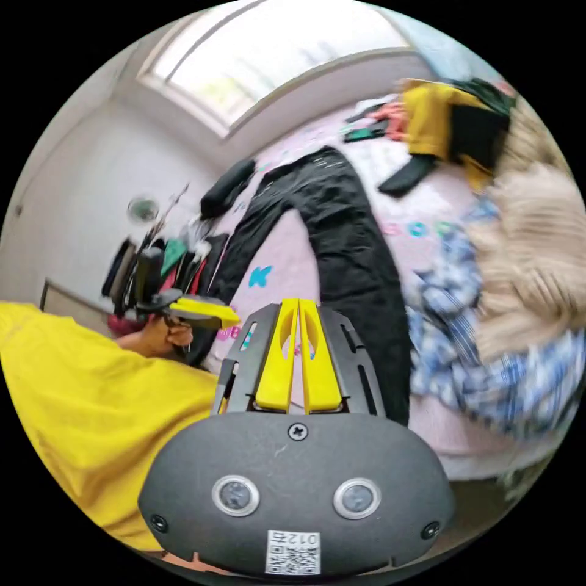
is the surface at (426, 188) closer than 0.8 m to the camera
Yes
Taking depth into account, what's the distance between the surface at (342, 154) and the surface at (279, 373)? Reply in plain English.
Measured point to point, the surface at (342, 154) and the surface at (279, 373) are 1.004 m apart.
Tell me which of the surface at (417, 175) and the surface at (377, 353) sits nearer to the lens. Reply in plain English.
The nearer to the camera, of the surface at (417, 175) and the surface at (377, 353), is the surface at (377, 353).
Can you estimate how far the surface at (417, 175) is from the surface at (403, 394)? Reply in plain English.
The surface at (403, 394) and the surface at (417, 175) are 0.606 m apart.
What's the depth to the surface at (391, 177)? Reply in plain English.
The depth of the surface at (391, 177) is 0.433 m.
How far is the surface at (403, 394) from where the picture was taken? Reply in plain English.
In this image, the depth of the surface at (403, 394) is roughly 0.234 m.
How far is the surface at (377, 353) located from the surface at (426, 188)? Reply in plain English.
Taking depth into account, the surface at (377, 353) and the surface at (426, 188) are 0.503 m apart.
